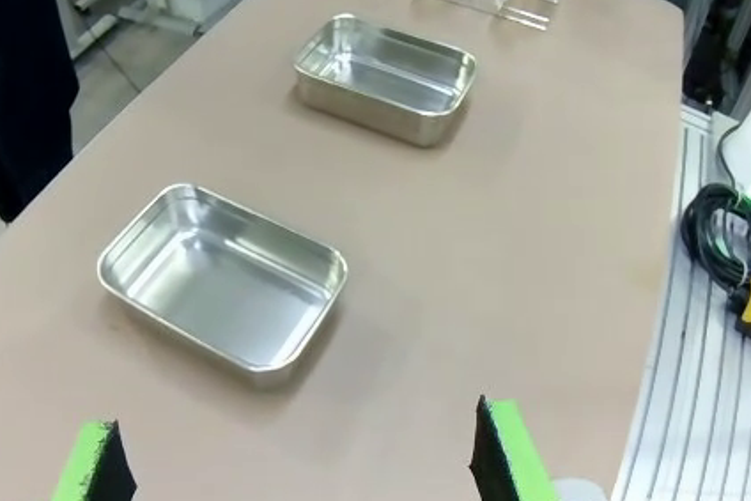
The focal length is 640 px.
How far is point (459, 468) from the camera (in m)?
0.452
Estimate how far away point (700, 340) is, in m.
0.657
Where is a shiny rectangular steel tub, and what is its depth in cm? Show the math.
Location: (224, 277)
Opposite edges: (133, 220), (315, 328)
Span in the image = √((315 − 133)² + (328 − 220)²) = 212 px
True span ≈ 18.0 cm
Distance from the camera = focal length × true span ÷ span in the image = 640 × 18.0 ÷ 212 = 54.3 cm
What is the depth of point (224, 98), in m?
0.714
